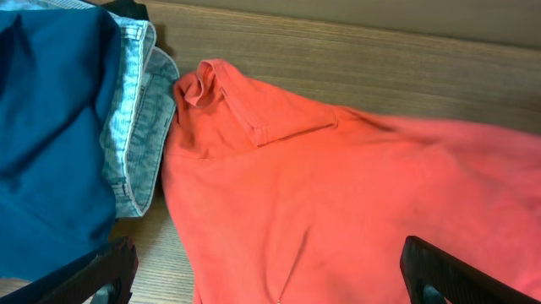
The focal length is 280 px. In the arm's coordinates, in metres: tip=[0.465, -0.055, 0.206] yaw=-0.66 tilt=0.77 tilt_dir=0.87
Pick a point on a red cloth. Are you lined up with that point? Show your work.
Red cloth: at (305, 180)
Where the gripper would land if lowered straight down: (259, 244)
Offset right in the picture ≈ 0.053 m
Offset up in the picture ≈ 0.072 m
Picture right, in the arm's axes = (cos(yaw), sin(yaw)) = (cos(-0.66), sin(-0.66)) = (0.790, -0.613)
Picture up, in the arm's axes = (-sin(yaw), cos(yaw)) = (0.613, 0.790)
Move = offset right × picture right + offset up × picture up = 0.053 × (0.790, -0.613) + 0.072 × (0.613, 0.790) = (0.086, 0.024) m
Goal = tip + move = (0.465, -0.055) + (0.086, 0.024) = (0.551, -0.031) m
Length of the move = √(0.086² + 0.024²) = 0.089 m
Lined up (within 0.02 m)? 0.089 ≥ 0.02, so no
